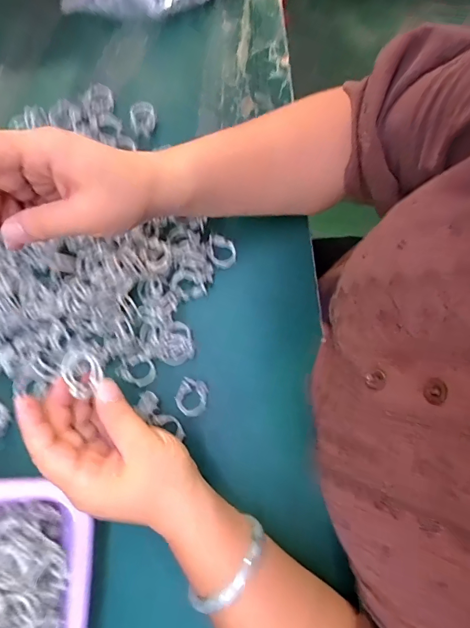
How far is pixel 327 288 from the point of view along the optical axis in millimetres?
419

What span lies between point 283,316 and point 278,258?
0.06 meters

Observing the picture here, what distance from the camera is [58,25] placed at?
40.6 centimetres

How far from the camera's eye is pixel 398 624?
0.682ft

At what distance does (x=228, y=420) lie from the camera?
33.9 centimetres

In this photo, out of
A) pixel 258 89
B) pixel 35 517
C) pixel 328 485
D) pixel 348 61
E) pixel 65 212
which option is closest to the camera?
pixel 65 212

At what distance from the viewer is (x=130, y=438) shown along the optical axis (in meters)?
0.25

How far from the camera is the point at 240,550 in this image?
0.25 metres

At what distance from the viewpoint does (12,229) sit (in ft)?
0.78

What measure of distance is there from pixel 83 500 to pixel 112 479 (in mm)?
19

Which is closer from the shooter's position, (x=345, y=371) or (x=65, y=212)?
(x=65, y=212)

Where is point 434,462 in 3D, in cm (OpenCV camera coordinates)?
(10.1, 7.5, 19.3)

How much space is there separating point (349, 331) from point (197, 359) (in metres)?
0.14

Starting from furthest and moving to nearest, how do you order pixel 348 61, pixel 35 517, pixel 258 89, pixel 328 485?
pixel 348 61 → pixel 258 89 → pixel 35 517 → pixel 328 485

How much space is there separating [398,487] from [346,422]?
5.0 cm

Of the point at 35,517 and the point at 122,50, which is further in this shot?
the point at 122,50

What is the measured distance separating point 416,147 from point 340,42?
1.42 meters

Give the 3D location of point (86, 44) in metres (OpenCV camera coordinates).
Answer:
(-0.157, -0.285, 0.403)

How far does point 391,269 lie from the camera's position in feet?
0.81

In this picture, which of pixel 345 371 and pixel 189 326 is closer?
pixel 345 371

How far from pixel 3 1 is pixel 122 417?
468mm

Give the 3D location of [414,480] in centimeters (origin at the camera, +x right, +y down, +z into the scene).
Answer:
(9.5, 8.8, 20.0)

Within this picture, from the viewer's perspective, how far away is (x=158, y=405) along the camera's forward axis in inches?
13.12
